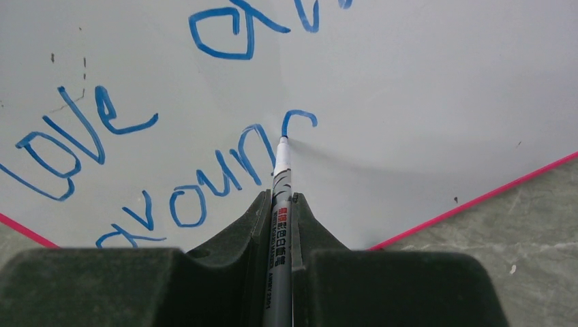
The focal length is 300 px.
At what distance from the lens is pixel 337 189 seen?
215 mm

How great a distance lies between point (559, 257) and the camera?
24.9cm

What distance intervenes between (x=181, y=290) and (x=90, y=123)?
16.3 centimetres

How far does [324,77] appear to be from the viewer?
0.544 feet

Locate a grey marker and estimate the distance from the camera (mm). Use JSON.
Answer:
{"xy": [280, 204], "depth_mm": 125}

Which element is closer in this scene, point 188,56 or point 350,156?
point 188,56

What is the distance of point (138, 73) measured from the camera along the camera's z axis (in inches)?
5.95

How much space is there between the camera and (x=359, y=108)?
0.180m

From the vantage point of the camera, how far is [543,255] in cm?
25.1

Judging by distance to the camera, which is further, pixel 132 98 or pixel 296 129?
pixel 296 129

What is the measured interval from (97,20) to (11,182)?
0.117 meters

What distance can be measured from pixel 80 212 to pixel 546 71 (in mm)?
315

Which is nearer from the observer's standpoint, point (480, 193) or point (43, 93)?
point (43, 93)

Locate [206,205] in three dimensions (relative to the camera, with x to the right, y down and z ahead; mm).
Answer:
(-61, 30, 207)

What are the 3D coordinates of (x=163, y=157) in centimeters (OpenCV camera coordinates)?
(-8.0, -0.3, 18.1)

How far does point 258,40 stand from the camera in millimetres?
150

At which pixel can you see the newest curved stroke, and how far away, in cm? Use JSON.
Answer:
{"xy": [293, 112], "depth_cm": 17.6}

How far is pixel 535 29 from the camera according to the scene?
16.7cm

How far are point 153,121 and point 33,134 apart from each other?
6.5cm
